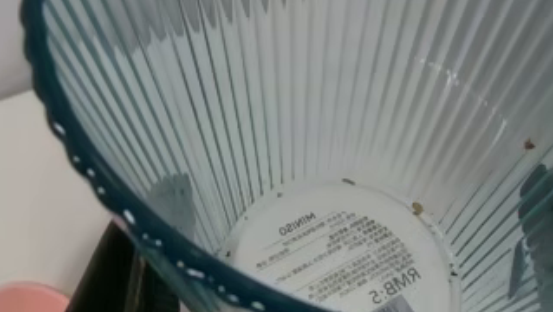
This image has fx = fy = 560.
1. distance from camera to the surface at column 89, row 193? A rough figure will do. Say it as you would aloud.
thirty-nine centimetres
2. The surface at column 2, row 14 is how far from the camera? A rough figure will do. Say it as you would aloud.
thirty-nine centimetres
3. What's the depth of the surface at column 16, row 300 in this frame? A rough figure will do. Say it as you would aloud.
twenty-nine centimetres
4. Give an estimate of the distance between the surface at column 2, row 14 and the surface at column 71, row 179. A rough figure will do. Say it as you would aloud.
twelve centimetres
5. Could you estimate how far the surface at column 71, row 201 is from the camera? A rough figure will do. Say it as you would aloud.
thirty-nine centimetres
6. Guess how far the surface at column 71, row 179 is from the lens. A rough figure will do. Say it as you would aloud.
forty centimetres
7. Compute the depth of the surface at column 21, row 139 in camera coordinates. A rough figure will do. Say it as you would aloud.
forty-five centimetres
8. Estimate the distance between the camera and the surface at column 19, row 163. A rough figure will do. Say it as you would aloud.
forty-four centimetres
